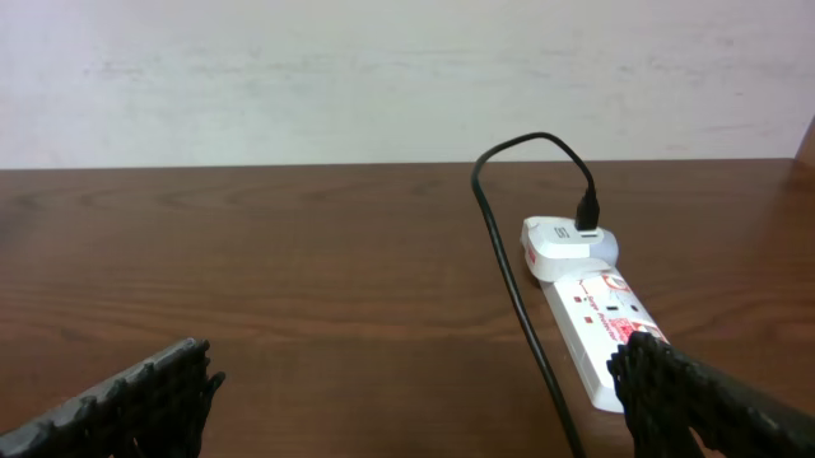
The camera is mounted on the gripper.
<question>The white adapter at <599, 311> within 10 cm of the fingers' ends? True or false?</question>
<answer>False.</answer>
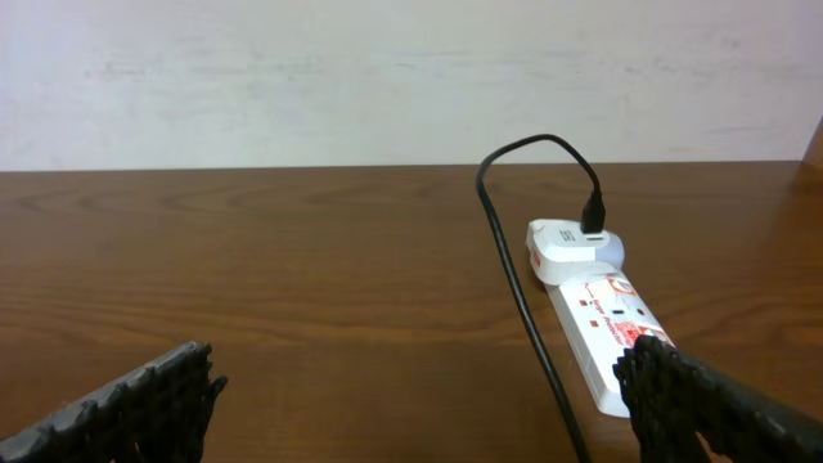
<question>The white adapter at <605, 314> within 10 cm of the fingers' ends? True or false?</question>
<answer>False.</answer>
